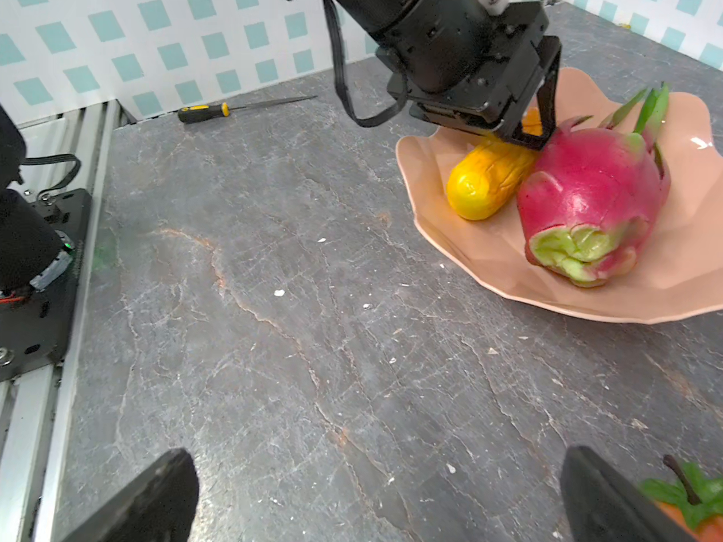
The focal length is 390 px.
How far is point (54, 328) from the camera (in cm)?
29.2
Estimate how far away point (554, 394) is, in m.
0.240
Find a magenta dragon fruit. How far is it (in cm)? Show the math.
Pixel: (592, 195)
Opposite edges: (546, 147), (662, 205)
Span in pixels = sqrt((662 - 546)**2 + (205 - 147)**2) = 130 px
Actual span ~ 8.3 cm
Distance = focal length * actual span / span in pixels = 390 * 8.3 / 130 = 24.9 cm
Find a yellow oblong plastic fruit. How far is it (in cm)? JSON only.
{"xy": [489, 174], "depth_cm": 28.8}
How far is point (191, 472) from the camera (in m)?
0.093
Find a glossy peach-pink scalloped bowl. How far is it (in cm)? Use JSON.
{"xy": [703, 269], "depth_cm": 24.3}
